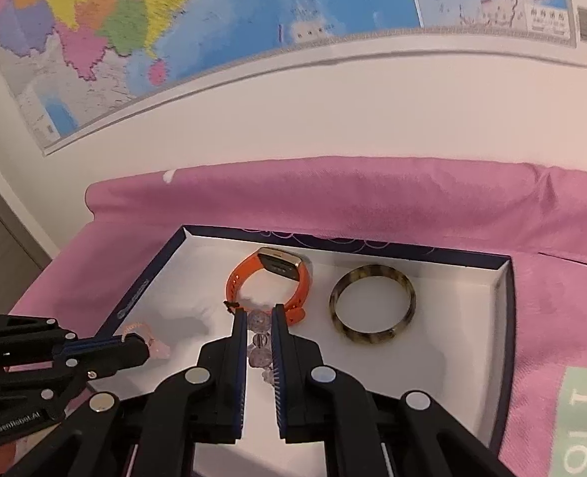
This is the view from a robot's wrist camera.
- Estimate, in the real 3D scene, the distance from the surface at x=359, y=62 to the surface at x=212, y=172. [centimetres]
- 21.7 centimetres
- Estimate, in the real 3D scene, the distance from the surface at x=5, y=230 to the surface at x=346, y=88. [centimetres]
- 146.9 centimetres
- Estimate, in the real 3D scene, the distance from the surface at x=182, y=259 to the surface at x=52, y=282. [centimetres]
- 27.0 centimetres
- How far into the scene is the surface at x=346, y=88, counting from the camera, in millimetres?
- 239 millimetres
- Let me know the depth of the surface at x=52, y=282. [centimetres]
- 36.4 centimetres
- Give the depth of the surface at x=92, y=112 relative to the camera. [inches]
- 14.8 inches
